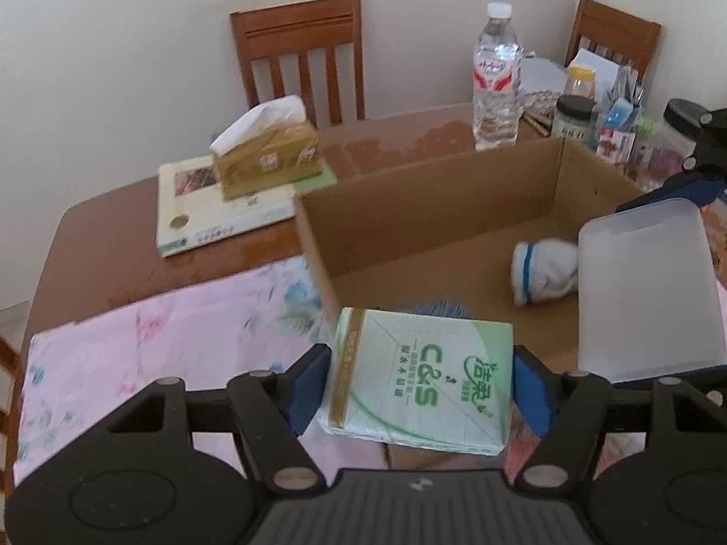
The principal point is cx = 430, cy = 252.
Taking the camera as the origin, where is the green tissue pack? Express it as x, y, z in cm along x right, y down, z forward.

(-0.3, 4.4, 14.1)

